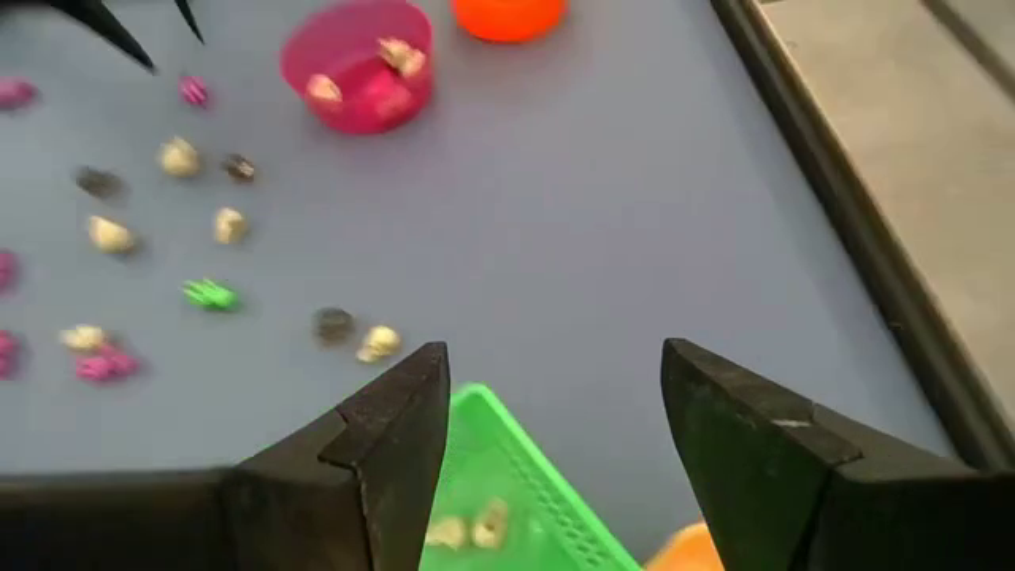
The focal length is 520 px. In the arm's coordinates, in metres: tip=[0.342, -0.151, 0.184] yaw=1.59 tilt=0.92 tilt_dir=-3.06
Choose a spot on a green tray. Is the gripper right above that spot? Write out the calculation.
Green tray: at (559, 540)
Where the gripper would land: (553, 488)
Error right in the image ≈ 0.002 m
Error up in the image ≈ -0.014 m
Image right, in the arm's axes = (cos(yaw), sin(yaw)) = (cos(1.59), sin(1.59)) = (-0.019, 1.000)
Image up, in the arm's axes = (-sin(yaw), cos(yaw)) = (-1.000, -0.019)
Move = error right * image right + error up * image up = 0.002 * (-0.019, 1.000) + (-0.014) * (-1.000, -0.019) = (0.014, 0.002) m
Goal = tip + move = (0.342, -0.151) + (0.014, 0.002) = (0.356, -0.149) m
Distance to move = sqrt(0.014^2 + 0.002^2) = 0.014 m
Lined up (within 0.02 m)? 0.014 < 0.02, so yes
